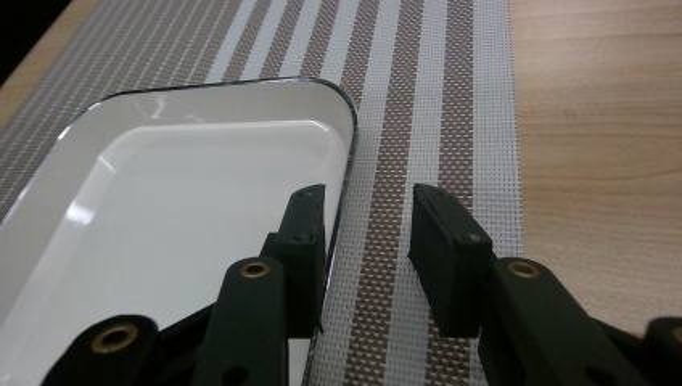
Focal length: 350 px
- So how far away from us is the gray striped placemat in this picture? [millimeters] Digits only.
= 140
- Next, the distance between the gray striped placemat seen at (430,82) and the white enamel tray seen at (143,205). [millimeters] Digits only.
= 134
